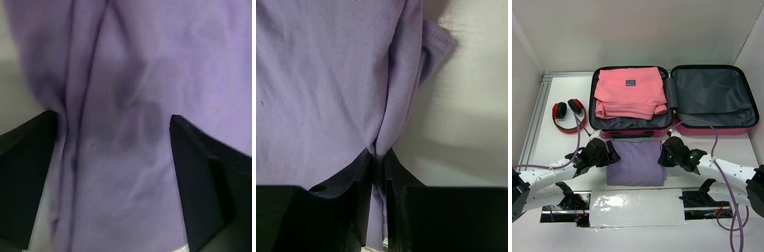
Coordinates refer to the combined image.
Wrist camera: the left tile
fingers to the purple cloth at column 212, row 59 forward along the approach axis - 5.4 centimeters
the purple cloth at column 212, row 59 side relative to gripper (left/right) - right
